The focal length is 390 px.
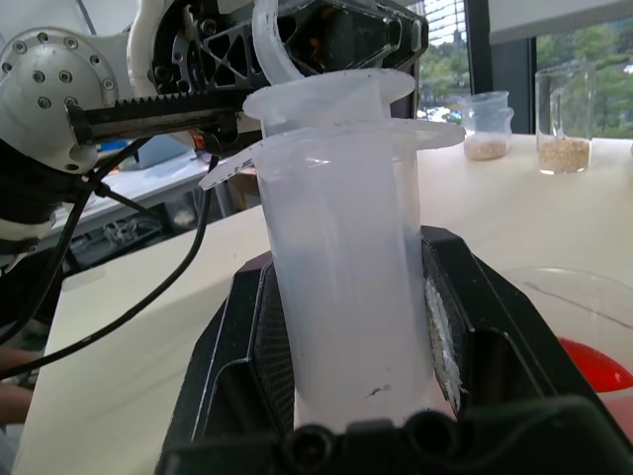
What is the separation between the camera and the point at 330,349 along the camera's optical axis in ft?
0.260

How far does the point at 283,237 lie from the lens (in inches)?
3.11

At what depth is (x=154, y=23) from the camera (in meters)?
0.160

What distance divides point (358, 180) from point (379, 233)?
1.1 cm

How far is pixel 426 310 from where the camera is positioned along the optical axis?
0.081m

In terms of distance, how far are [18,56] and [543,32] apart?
2.787ft

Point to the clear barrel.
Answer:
[346,286]

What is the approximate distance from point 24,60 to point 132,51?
4.9 cm

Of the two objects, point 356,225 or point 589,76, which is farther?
point 589,76

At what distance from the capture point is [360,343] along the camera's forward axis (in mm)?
78

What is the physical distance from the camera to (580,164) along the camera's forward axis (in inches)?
19.20

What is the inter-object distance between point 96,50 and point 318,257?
0.161 metres

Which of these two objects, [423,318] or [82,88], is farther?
[82,88]

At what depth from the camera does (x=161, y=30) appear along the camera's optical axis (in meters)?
0.161

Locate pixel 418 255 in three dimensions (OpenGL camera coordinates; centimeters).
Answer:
(2.1, -0.4, -8.0)

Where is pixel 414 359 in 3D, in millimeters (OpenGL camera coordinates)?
(21, -25, -80)

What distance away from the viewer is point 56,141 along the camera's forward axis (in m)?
0.187

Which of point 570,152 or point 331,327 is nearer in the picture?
point 331,327
